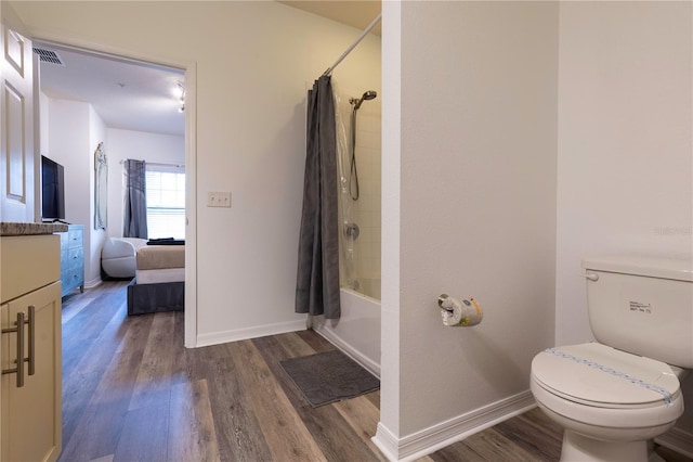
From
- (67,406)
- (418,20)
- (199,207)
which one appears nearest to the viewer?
(418,20)

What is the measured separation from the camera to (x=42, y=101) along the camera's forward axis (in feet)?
12.2

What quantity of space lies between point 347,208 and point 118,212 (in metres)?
4.84

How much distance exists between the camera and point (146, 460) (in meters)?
1.11

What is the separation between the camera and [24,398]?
804 mm

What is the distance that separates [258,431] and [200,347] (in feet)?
3.50

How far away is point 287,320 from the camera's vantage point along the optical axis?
8.11 feet

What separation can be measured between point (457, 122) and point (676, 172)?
34.1 inches

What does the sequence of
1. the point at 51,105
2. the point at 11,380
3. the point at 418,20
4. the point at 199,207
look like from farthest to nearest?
the point at 51,105 > the point at 199,207 > the point at 418,20 > the point at 11,380

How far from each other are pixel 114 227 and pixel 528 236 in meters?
6.00

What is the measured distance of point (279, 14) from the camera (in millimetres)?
2387

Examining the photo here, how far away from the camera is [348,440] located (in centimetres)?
123

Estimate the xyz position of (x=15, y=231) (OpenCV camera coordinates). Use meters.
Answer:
(-0.81, 0.00, 0.74)

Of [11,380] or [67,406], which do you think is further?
[67,406]

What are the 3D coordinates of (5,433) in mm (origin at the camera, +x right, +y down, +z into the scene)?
(-797, 473, 712)

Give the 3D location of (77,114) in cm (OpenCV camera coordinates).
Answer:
(-353, -153, 399)

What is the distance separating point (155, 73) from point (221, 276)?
243 cm

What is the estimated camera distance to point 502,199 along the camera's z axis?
4.50 feet

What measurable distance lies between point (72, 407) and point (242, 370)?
0.76 meters

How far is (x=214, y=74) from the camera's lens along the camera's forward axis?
2.18 meters

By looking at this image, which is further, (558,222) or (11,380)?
(558,222)

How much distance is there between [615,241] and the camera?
135 cm

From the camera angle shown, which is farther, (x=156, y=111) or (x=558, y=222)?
(x=156, y=111)
